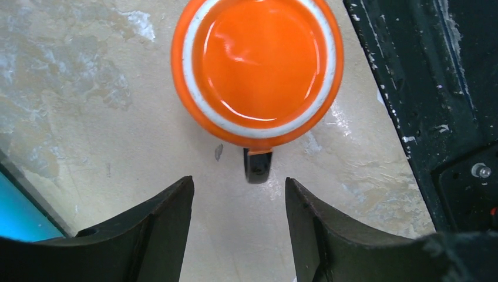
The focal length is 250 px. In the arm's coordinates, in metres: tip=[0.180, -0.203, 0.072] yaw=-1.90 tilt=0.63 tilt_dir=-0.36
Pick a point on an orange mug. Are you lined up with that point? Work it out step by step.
Orange mug: at (258, 51)
Where the gripper would land if lowered vertically: (240, 156)
Gap right in the image ~ 0.009 m
Gap up in the image ~ 0.071 m
Image right, in the arm's axes = (cos(yaw), sin(yaw)) = (cos(-1.90), sin(-1.90)) = (-0.323, -0.946)
Image up, in the arm's axes = (-sin(yaw), cos(yaw)) = (0.946, -0.323)
Move = gap right * image right + gap up * image up = 0.009 * (-0.323, -0.946) + 0.071 * (0.946, -0.323) = (0.064, -0.031) m
Target = tip + move = (0.180, -0.203) + (0.064, -0.031) = (0.244, -0.234) m
Length of the move = sqrt(0.064**2 + (-0.031)**2) = 0.071 m
Lined up (within 0.02 m)? 0.071 >= 0.02, so no
